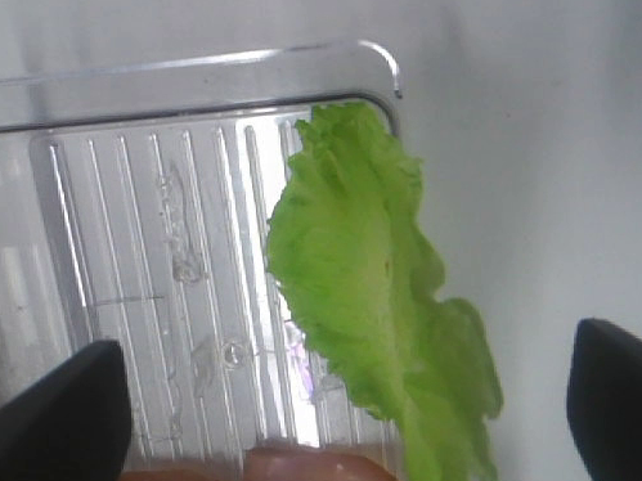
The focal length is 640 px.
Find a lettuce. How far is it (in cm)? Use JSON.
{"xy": [369, 311], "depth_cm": 19.7}
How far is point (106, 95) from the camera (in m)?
0.204
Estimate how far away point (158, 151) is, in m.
0.206
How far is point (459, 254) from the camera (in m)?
0.198
